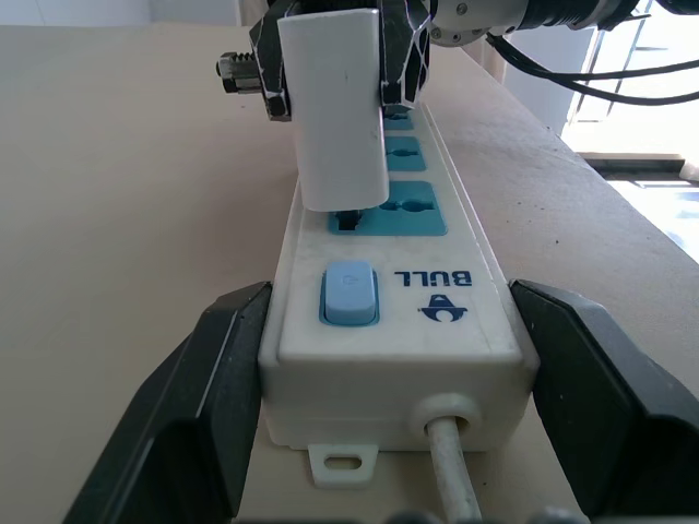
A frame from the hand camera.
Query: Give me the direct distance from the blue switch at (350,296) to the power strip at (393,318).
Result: Roughly 10mm
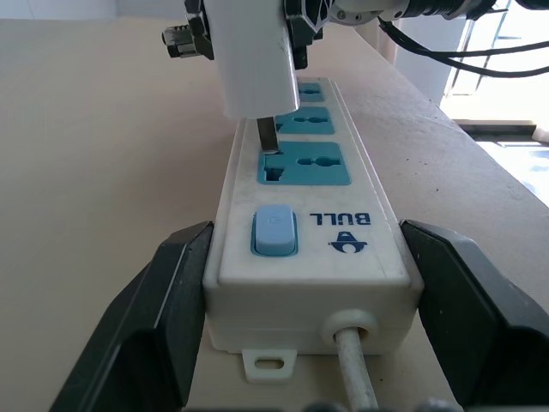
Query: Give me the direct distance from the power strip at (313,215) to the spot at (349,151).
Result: Roughly 49mm
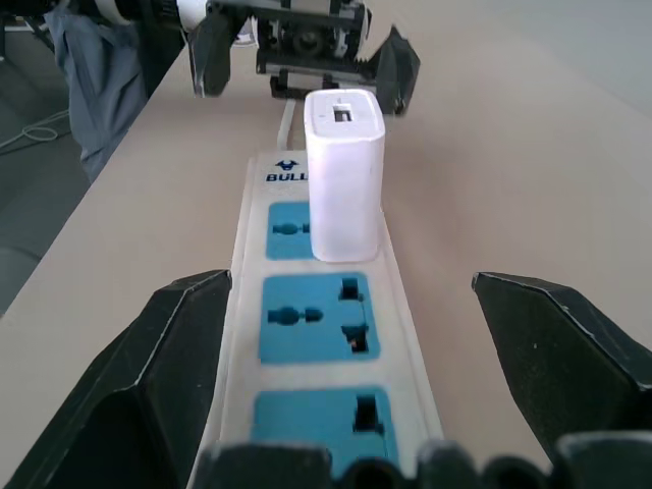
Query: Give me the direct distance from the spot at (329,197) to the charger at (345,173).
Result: Roughly 10mm
